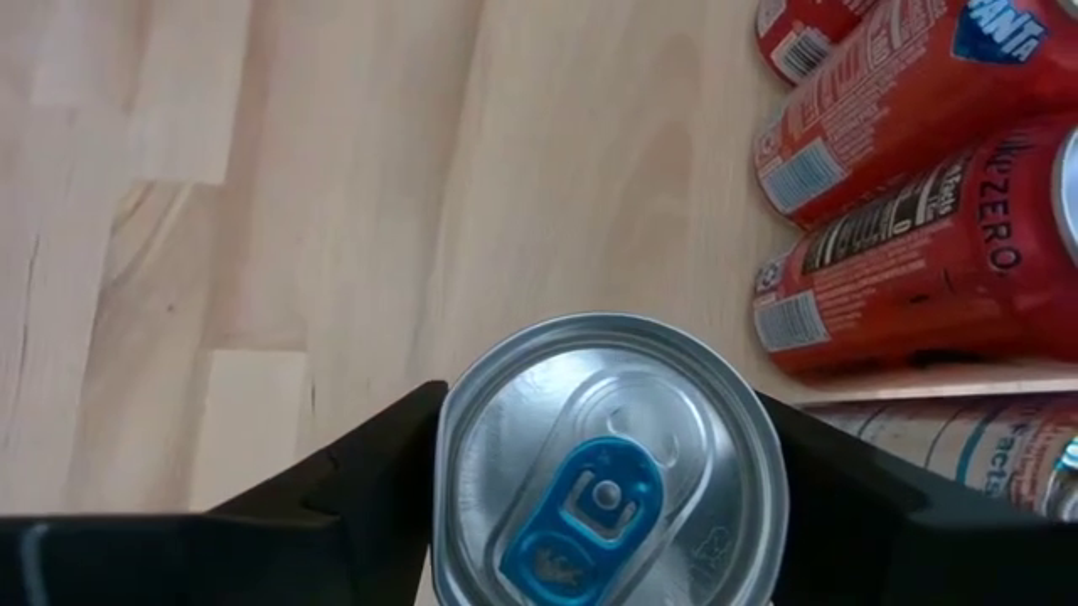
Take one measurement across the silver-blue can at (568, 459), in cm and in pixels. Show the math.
True span: about 5.0 cm
Endpoints: (437, 459), (780, 459)
Span in pixels = 780 - 437 = 343 px
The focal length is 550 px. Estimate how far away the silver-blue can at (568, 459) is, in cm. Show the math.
Depth = focal length * true span / span in pixels = 550 * 5.0 / 343 = 8.0 cm
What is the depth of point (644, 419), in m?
0.080
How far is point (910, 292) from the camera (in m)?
0.149
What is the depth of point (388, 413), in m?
0.089
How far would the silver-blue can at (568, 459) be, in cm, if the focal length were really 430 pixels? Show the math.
Depth = focal length * true span / span in pixels = 430 * 5.0 / 343 = 6.3 cm
